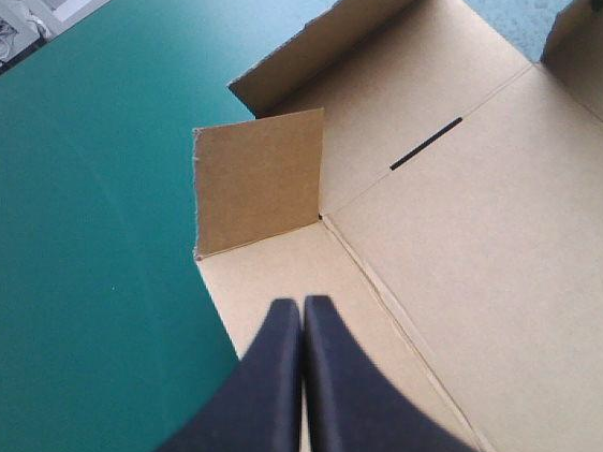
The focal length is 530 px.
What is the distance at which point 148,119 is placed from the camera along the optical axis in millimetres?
512

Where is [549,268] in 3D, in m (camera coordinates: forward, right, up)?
(0.321, 0.147, -0.025)

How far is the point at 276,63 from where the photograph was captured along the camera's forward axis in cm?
37.5

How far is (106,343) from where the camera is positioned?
16.71 inches

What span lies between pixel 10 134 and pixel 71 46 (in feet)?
0.41

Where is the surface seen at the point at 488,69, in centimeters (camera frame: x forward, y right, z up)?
(38.4, 13.6, 11.4)

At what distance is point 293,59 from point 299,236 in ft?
0.43

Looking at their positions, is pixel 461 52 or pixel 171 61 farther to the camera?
pixel 171 61

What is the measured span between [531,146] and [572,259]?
8.0 cm

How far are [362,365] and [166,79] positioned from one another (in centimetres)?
49.2

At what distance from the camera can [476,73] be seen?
38.5 centimetres

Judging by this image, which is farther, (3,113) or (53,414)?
(3,113)

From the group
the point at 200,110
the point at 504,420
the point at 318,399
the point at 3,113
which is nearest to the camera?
the point at 318,399

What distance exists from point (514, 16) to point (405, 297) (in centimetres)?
23.7

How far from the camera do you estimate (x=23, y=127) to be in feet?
1.91

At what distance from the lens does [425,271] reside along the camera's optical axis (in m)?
0.34

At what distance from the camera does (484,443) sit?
0.30 m

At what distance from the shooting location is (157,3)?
58.4 cm

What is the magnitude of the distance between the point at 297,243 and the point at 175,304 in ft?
0.38

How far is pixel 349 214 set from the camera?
0.38 m

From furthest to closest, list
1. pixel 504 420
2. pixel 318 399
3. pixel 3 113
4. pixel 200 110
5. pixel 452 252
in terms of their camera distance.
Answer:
pixel 3 113 → pixel 200 110 → pixel 452 252 → pixel 504 420 → pixel 318 399

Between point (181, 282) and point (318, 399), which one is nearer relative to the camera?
point (318, 399)

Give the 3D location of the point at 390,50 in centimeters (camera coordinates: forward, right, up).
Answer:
(41.0, 6.9, 13.7)
